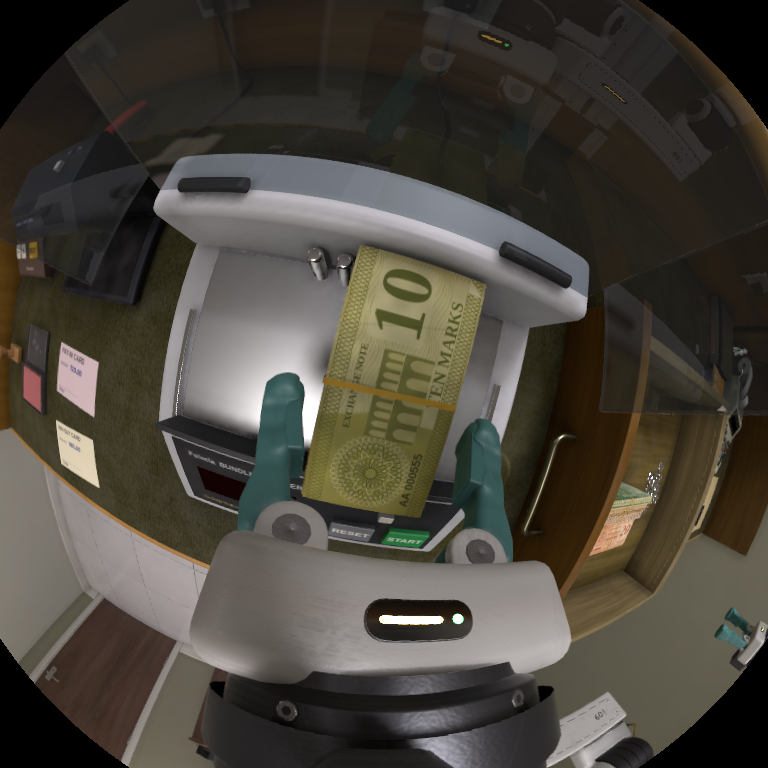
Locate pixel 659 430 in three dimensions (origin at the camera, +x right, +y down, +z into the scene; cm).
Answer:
(51.8, 8.7, 33.3)

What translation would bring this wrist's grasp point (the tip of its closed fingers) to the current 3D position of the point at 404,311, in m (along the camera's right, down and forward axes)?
(0.008, -0.047, -0.002)

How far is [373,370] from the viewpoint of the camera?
123mm

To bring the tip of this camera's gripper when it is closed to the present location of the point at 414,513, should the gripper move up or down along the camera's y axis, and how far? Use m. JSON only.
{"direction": "down", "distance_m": 0.054}

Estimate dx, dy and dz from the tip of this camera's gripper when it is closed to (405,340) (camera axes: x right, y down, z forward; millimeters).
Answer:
(9, -34, 0)

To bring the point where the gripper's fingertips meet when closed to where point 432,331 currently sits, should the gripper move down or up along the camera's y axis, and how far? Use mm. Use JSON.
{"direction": "up", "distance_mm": 38}

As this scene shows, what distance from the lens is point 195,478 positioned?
0.188 metres

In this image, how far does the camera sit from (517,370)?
0.181 meters

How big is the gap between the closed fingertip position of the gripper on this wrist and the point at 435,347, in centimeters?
3.8

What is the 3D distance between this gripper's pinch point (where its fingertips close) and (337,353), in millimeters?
35

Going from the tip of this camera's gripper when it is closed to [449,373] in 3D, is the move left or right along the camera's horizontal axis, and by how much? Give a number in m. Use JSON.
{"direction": "right", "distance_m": 0.030}

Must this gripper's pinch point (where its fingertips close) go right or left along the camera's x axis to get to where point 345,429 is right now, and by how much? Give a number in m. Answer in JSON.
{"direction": "left", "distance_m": 0.018}

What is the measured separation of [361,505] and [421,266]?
120 millimetres

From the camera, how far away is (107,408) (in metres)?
0.239

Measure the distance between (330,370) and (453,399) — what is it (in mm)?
59

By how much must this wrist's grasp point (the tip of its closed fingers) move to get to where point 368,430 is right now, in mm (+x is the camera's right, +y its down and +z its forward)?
(-8, 7, 4)

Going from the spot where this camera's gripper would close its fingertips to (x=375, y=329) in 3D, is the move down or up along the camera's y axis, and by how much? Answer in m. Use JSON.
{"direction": "up", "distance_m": 0.038}

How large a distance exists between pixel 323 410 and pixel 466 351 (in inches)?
2.81

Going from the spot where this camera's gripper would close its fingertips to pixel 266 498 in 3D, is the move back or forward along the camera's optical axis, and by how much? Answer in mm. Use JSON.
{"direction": "back", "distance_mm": 59}

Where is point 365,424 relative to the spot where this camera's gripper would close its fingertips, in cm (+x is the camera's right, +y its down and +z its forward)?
(-0.9, 0.4, 0.4)
